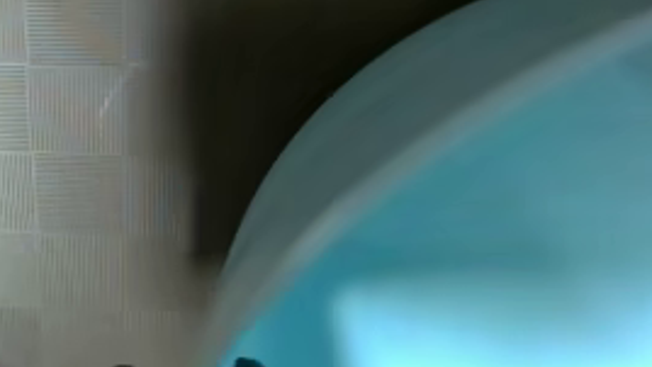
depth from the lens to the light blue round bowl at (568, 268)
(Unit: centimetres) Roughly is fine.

12 centimetres

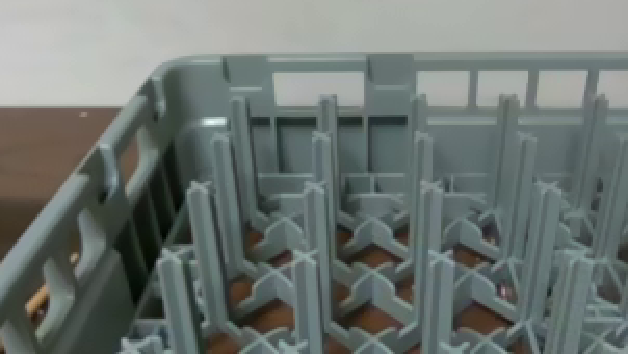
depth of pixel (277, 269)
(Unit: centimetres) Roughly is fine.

37 centimetres

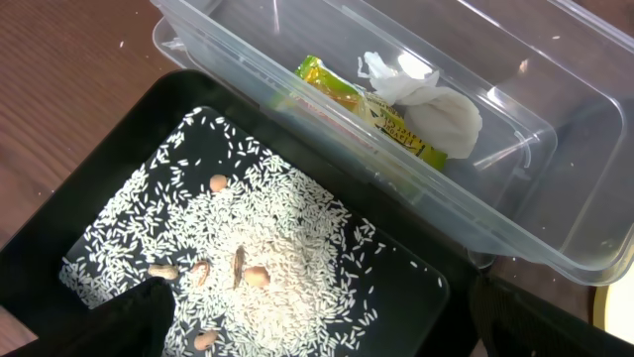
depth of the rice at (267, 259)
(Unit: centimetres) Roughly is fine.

23 centimetres

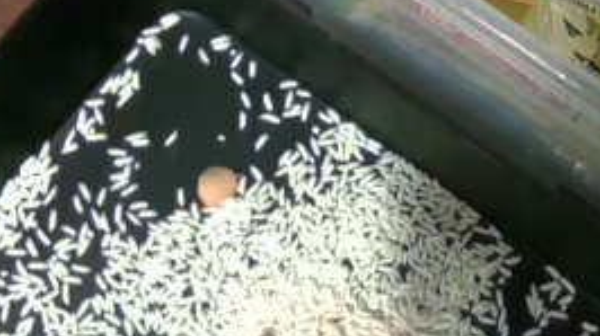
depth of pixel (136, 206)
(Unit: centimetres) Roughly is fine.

26 centimetres

